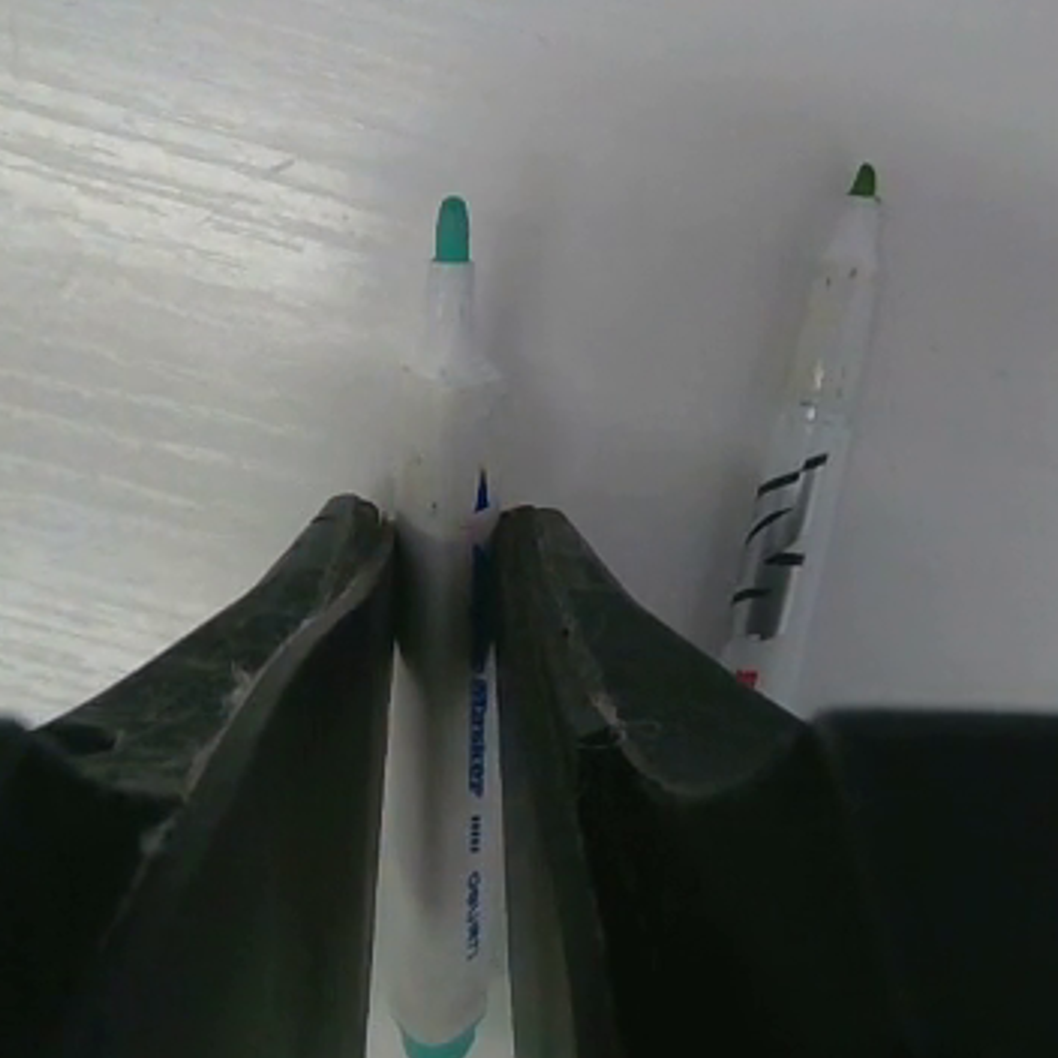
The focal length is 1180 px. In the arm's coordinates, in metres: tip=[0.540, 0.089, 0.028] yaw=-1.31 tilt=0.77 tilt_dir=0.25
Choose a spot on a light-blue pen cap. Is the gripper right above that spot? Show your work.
Light-blue pen cap: pixel (428, 1056)
Spot straight below the gripper: (444, 532)
Error right in the image ~ -0.002 m
Error up in the image ~ -0.074 m
Image right, in the arm's axes = (cos(yaw), sin(yaw)) = (cos(-1.31), sin(-1.31)) = (0.258, -0.966)
Image up, in the arm's axes = (-sin(yaw), cos(yaw)) = (0.966, 0.258)
Move = error right * image right + error up * image up = -0.002 * (0.258, -0.966) + (-0.074) * (0.966, 0.258) = (-0.072, -0.017) m
Target = tip + move = (0.540, 0.089) + (-0.072, -0.017) = (0.468, 0.072) m
Distance to move = sqrt((-0.072)**2 + (-0.017)**2) = 0.074 m
Lined up (within 0.02 m)? 0.074 >= 0.02, so no
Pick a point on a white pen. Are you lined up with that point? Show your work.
White pen: pixel (795, 500)
Spot straight below the gripper: (444, 532)
Error right in the image ~ 0.046 m
Error up in the image ~ 0.004 m
Image right, in the arm's axes = (cos(yaw), sin(yaw)) = (cos(-1.31), sin(-1.31)) = (0.258, -0.966)
Image up, in the arm's axes = (-sin(yaw), cos(yaw)) = (0.966, 0.258)
Move = error right * image right + error up * image up = 0.046 * (0.258, -0.966) + 0.004 * (0.966, 0.258) = (0.016, -0.043) m
Target = tip + move = (0.540, 0.089) + (0.016, -0.043) = (0.556, 0.046) m
Distance to move = sqrt(0.016**2 + (-0.043)**2) = 0.046 m
Lined up (within 0.02 m)? 0.046 >= 0.02, so no
